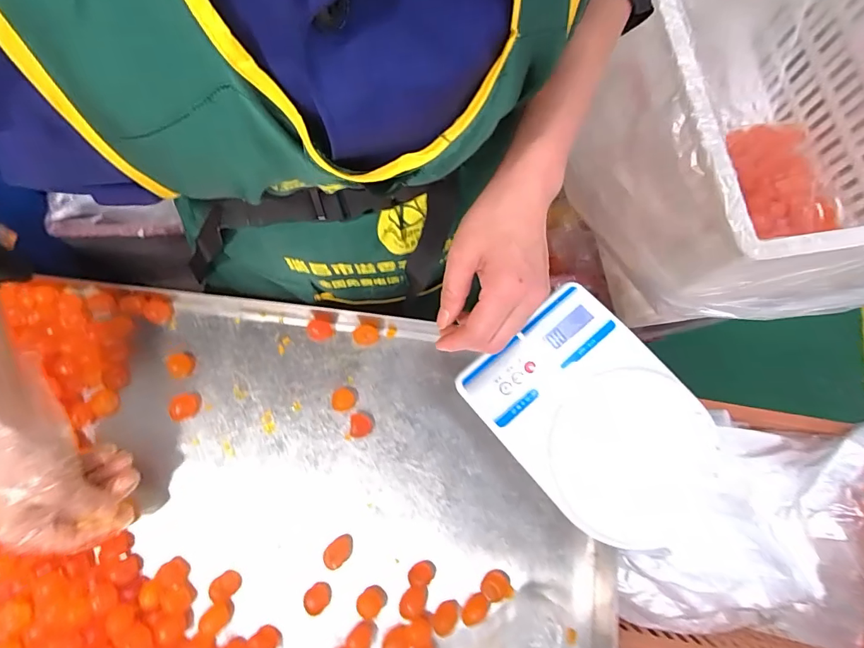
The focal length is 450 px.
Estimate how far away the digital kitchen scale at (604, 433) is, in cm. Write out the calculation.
Edges: (513, 339), (680, 530)
Actual span ≈ 21.8 cm
Apparent span = √((680 − 513)² + (530 − 339)²) = 254 px
Distance from the camera = focal length × actual span ÷ apparent span = 450 × 21.8 ÷ 254 = 38.6 cm
